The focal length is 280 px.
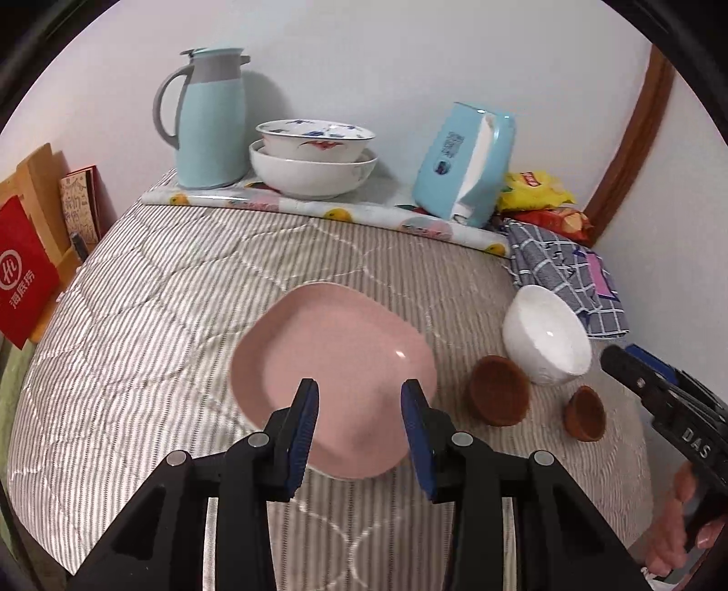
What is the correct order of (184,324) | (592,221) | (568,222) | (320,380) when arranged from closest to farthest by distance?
1. (320,380)
2. (184,324)
3. (568,222)
4. (592,221)

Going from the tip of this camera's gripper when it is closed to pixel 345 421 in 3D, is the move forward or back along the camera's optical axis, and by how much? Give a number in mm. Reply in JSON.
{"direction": "forward", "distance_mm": 71}

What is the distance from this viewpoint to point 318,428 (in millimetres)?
193

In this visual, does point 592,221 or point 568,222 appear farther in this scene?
point 592,221

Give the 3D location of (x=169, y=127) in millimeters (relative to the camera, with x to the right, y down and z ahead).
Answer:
(-340, -337, 327)

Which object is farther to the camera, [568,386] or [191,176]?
[191,176]

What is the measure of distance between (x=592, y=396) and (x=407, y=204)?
1.334 feet

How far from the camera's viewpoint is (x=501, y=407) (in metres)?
0.22

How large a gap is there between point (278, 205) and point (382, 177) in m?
0.25

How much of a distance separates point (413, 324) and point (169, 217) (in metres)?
0.37

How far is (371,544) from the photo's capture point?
0.16m

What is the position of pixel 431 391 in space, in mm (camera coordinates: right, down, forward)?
(55, 58, 206)

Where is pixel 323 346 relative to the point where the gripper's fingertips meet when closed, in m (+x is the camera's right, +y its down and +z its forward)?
(-0.030, -0.010, 0.102)

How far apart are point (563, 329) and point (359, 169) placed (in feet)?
1.10

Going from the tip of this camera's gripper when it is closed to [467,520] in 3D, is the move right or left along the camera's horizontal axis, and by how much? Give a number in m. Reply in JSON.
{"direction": "right", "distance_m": 0.024}

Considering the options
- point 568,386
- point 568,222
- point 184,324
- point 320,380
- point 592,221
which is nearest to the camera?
point 320,380

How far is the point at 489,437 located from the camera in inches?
8.87

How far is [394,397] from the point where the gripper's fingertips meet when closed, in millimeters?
103

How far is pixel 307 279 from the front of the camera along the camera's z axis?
0.30 metres

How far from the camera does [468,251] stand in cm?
39.7

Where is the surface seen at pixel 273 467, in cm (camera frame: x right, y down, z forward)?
(-2.4, 4.2, 6.6)

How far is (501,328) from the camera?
1.028 ft

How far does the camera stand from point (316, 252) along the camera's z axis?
330 millimetres

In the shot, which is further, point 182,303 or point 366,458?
point 182,303

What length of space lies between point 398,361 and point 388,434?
0.07 metres

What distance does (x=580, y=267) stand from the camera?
1.211 feet

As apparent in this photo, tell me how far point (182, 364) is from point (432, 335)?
0.25 m
